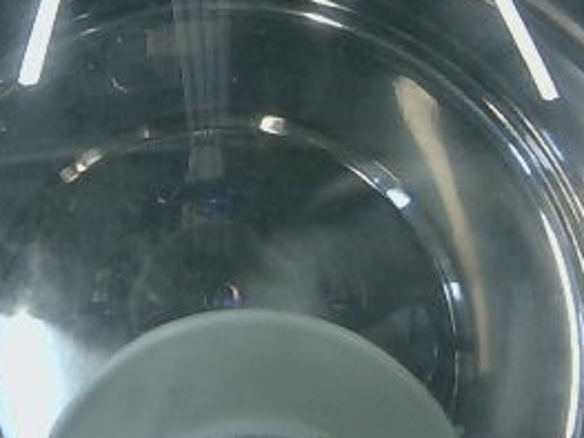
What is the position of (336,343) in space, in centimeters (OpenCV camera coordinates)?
(0.6, 1.8, 15.6)

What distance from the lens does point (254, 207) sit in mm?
262

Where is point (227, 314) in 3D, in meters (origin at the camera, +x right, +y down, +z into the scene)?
(-0.010, 0.014, 0.156)

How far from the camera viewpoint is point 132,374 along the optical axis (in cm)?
15.4

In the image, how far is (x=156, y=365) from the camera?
153 millimetres

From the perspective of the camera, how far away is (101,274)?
0.259m

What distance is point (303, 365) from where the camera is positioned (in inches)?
5.96

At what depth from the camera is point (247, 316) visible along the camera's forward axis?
0.156 m

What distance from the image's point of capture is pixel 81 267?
0.847 ft

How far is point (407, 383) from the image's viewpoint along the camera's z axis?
0.159 metres

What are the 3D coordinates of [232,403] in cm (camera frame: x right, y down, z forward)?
(-0.8, 2.5, 14.6)

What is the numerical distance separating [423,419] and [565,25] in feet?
0.284

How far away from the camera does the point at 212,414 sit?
0.145 m
